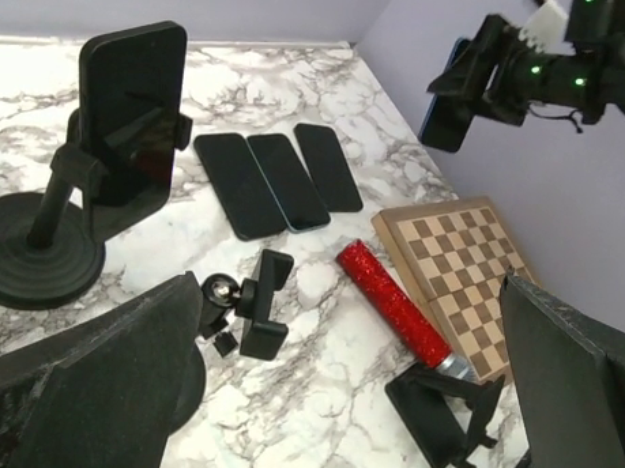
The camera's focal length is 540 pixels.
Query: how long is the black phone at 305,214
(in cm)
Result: 14.5 centimeters
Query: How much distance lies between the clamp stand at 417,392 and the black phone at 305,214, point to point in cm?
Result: 26.1 centimeters
